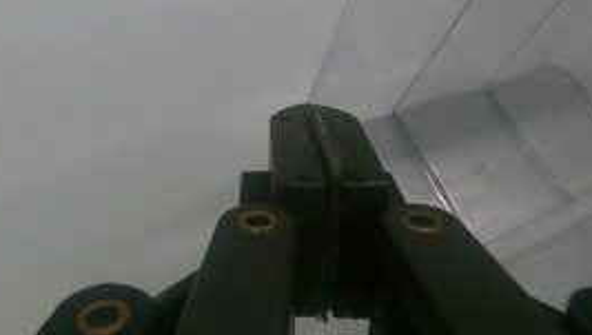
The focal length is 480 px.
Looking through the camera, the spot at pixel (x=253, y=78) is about 16.6 cm away.
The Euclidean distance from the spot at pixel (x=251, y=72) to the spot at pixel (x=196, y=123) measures 2.9 cm.
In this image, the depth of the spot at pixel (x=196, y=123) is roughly 15.2 cm.
